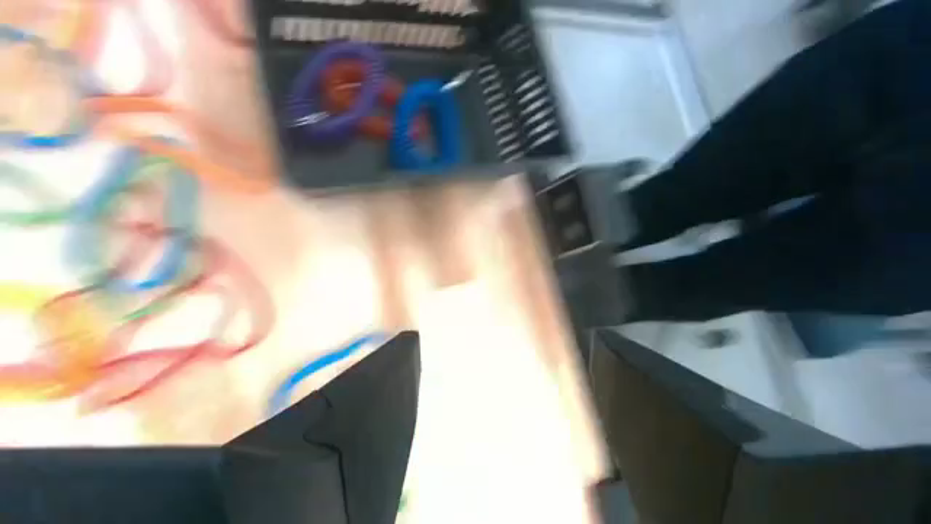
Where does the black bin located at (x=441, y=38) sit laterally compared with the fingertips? Left 0.027 metres.
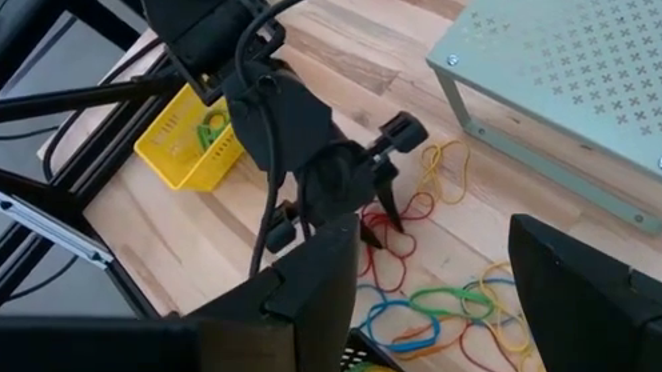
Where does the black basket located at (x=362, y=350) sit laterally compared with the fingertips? Left 0.039 metres.
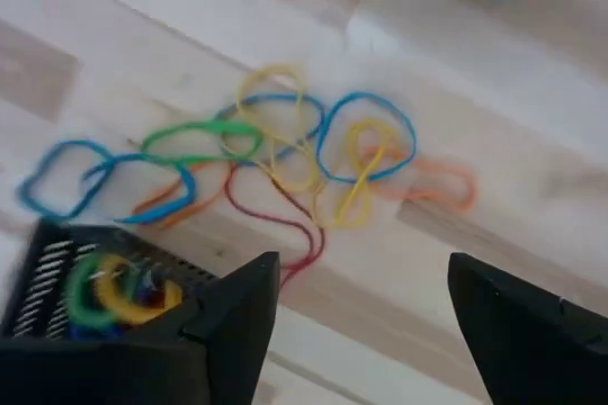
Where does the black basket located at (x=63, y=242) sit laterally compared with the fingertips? Left 0.164 metres.
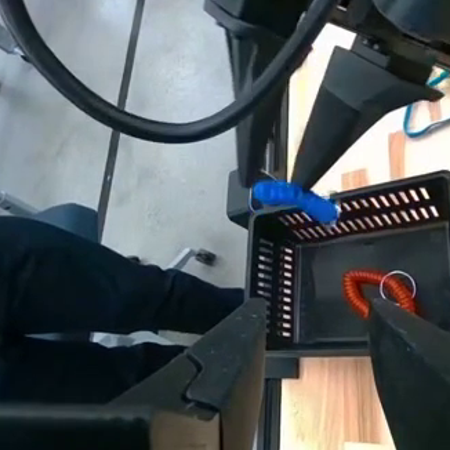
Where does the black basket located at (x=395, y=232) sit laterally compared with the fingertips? Right 0.080 metres.
